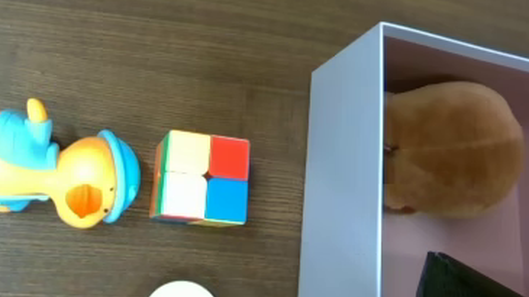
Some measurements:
Which direction, right or left, takes the gripper closer to the glossy yellow-and-blue toy at pixel column 16, row 168? -> Left.
In the wrist camera image, does the colour cube at pixel column 203, row 161 need to be moved right or left to be at the glossy yellow-and-blue toy at pixel column 16, row 168? -> Left.
Does a forward translation of 6 centimeters leave the gripper's fingertips short of the point level with the glossy yellow-and-blue toy at pixel column 16, row 168? -> Yes.
